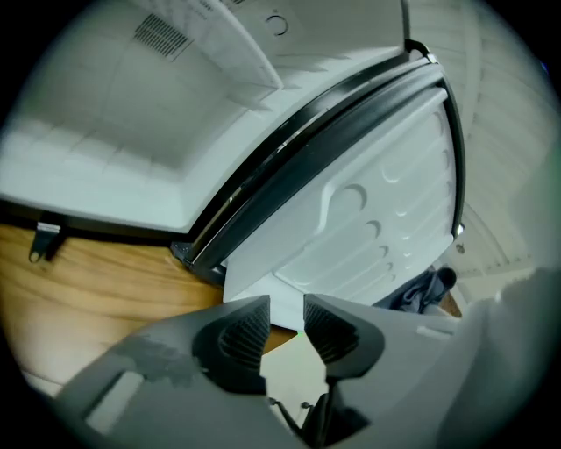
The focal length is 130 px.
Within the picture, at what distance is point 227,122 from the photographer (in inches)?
5.35

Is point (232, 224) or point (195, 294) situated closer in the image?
point (232, 224)

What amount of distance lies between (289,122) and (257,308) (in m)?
0.169

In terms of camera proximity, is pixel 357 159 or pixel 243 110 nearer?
pixel 357 159

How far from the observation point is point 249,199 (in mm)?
119

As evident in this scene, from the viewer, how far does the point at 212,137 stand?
14.5 centimetres

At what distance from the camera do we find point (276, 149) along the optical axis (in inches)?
5.00

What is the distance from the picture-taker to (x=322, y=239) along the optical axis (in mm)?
158

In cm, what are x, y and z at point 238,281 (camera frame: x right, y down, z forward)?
(-4.4, 5.0, 11.5)

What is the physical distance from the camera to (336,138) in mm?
94

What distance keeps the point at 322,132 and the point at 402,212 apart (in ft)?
0.513

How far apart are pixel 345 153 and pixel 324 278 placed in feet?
0.578

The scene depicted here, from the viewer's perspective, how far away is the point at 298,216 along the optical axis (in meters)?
0.104

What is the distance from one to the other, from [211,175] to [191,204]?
0.050 meters

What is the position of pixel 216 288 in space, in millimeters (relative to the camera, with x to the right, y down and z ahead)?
(-109, 96, 187)

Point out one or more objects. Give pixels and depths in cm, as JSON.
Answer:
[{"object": "white fridge door", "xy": [377, 220], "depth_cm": 15.2}]

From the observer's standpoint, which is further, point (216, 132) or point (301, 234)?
point (216, 132)

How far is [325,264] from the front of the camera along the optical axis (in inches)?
7.16
